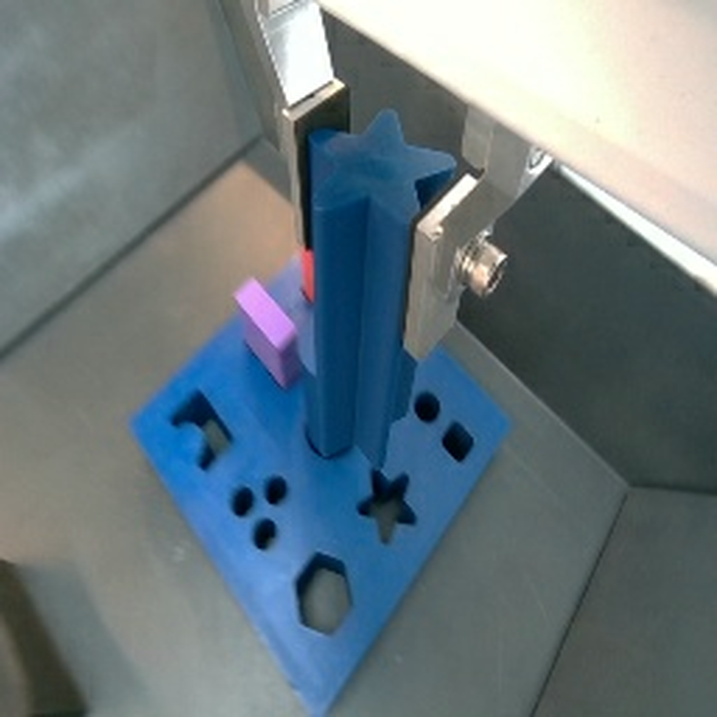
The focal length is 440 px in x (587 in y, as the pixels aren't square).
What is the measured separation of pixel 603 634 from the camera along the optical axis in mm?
333

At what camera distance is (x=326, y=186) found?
11.6cm

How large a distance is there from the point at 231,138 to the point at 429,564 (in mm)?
434

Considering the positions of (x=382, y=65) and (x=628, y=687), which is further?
(x=382, y=65)

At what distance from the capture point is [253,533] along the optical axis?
0.334m

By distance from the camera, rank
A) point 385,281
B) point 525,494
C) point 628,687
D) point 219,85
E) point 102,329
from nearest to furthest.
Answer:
1. point 385,281
2. point 628,687
3. point 525,494
4. point 102,329
5. point 219,85

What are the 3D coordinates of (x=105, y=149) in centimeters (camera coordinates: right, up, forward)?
(-26.6, 17.0, 46.9)

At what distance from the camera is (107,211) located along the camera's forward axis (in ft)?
1.553

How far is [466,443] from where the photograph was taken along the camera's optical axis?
375 millimetres

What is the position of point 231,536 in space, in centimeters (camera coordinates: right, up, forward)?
(-9.0, -10.1, 32.9)

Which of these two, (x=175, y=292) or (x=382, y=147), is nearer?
(x=382, y=147)

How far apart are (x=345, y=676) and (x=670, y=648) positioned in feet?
0.742

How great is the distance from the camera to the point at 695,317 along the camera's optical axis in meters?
0.305

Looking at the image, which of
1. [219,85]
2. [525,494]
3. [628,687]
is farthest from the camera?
[219,85]

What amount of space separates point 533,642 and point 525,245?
25.0 cm

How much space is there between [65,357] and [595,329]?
498 millimetres

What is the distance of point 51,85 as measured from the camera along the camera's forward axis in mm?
441

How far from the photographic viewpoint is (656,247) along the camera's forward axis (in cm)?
30.6

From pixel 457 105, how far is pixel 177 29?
33.7 centimetres

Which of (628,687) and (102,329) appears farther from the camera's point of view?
(102,329)

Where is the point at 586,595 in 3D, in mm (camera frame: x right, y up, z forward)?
(196, -148, 360)

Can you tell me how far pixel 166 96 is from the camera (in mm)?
498
